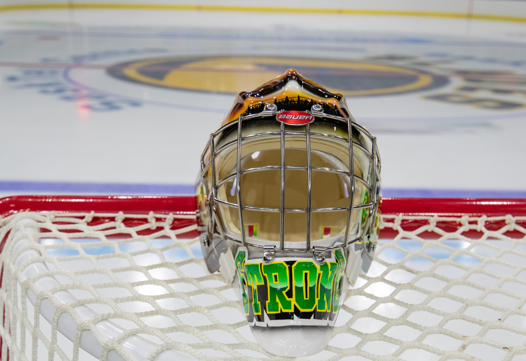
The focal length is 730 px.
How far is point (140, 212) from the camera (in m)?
1.14
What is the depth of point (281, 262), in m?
0.84
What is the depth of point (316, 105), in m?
0.90
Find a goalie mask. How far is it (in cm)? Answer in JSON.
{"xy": [290, 210], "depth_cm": 82.5}
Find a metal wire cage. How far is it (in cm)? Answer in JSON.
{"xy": [287, 133], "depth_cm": 85.7}
